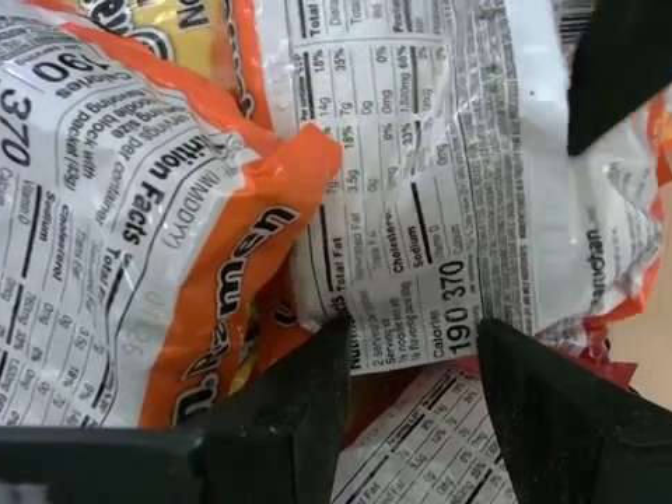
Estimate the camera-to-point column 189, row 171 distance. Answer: 79mm.
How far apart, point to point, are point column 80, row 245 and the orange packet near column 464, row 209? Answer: 80mm.
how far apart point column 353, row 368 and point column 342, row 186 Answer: 46mm.
